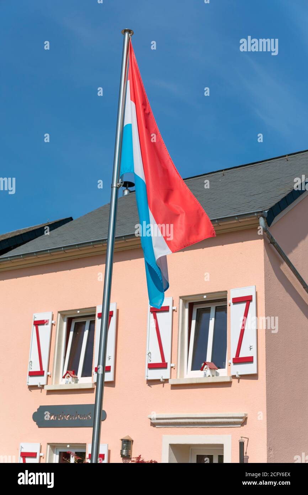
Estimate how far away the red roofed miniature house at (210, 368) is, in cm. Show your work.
Opposite edges: (200, 369), (217, 369)
Actual span ~ 27.6 cm
Span in the image = 217 - 200 = 17 px
Focal length ~ 1180 px
Depth = focal length * actual span / span in the image = 1180 * 27.6 / 17 = 1915.8 cm
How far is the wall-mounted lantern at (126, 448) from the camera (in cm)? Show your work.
Opposite edges: (127, 435), (126, 459)
Actual span ~ 38.3 cm
Span in the image = sqrt((127 - 126)**2 + (459 - 435)**2) = 24 px
Depth = focal length * actual span / span in the image = 1180 * 38.3 / 24 = 1883.1 cm
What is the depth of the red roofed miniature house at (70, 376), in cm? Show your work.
Opposite edges: (62, 377), (77, 377)
Actual span ~ 28.0 cm
Span in the image = 77 - 62 = 15 px
Depth = focal length * actual span / span in the image = 1180 * 28.0 / 15 = 2202.7 cm
